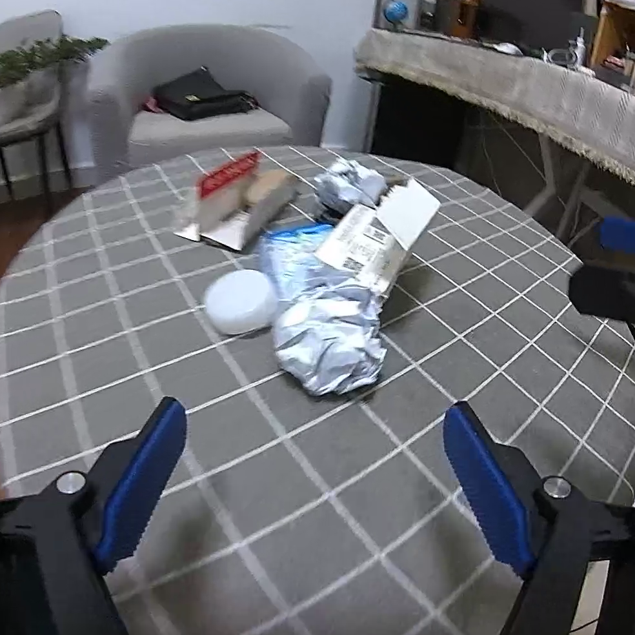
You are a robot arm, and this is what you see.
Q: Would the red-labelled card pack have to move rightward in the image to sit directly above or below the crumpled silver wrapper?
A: Yes.
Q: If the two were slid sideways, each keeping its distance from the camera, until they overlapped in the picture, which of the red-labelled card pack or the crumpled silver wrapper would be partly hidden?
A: The red-labelled card pack.
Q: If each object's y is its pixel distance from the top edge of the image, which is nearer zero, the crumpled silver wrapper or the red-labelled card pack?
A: The red-labelled card pack.
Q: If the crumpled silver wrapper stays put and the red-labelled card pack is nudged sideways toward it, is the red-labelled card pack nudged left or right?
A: Right.
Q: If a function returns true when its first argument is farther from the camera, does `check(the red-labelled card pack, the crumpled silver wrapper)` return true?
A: Yes.
